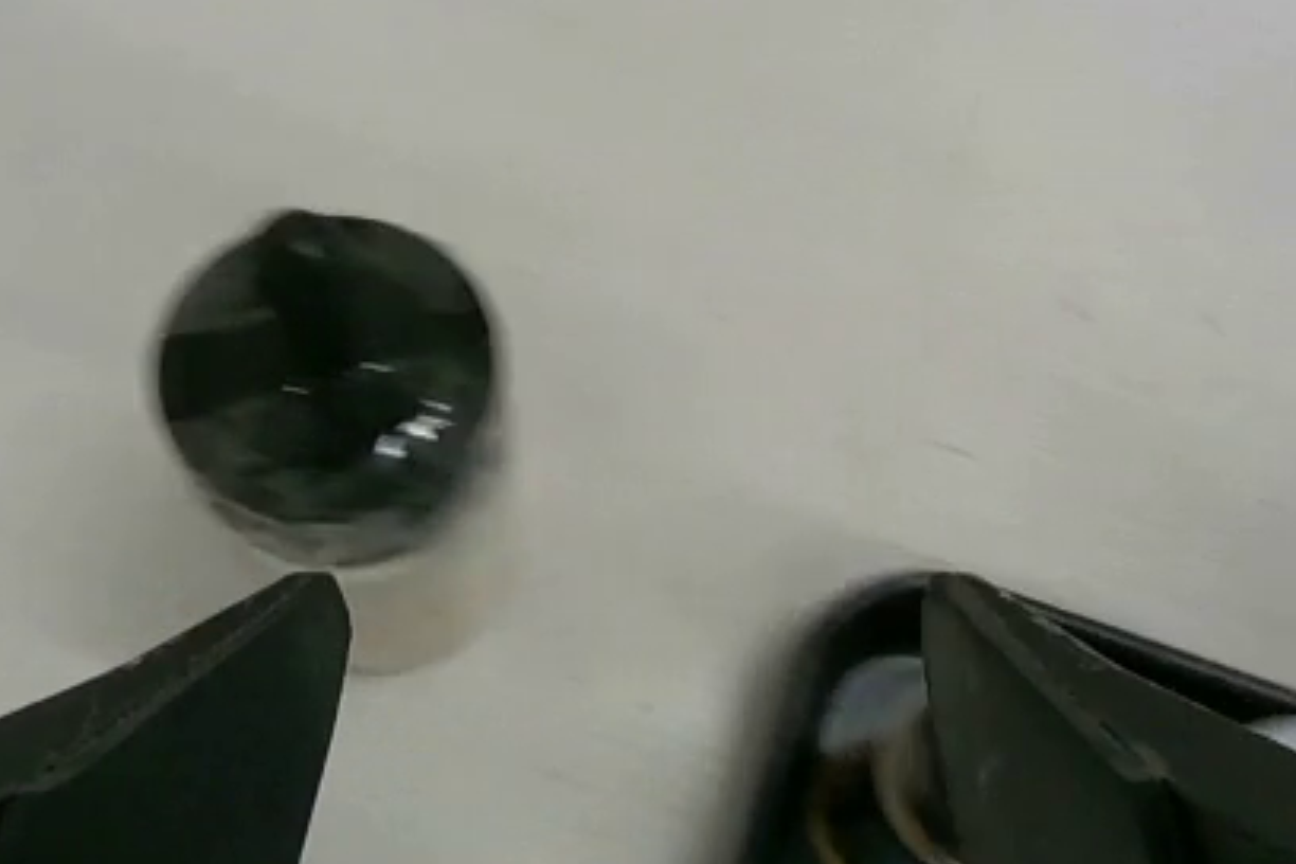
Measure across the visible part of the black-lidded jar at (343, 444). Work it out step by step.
Physical span ≈ 6.1 cm
Edges: (244, 534), (490, 313)
Span in the image = sqrt((490 - 244)^2 + (534 - 313)^2) = 331 px
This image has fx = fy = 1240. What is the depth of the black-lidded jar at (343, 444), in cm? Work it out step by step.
Distance = focal length * physical span / span in the image = 1240 * 6.1 / 331 = 22.9 cm
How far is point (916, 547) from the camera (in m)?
0.343
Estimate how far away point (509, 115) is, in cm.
38.1
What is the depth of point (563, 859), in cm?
29.8
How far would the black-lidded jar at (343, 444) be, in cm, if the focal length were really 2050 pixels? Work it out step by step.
Distance = focal length * physical span / span in the image = 2050 * 6.1 / 331 = 37.8 cm
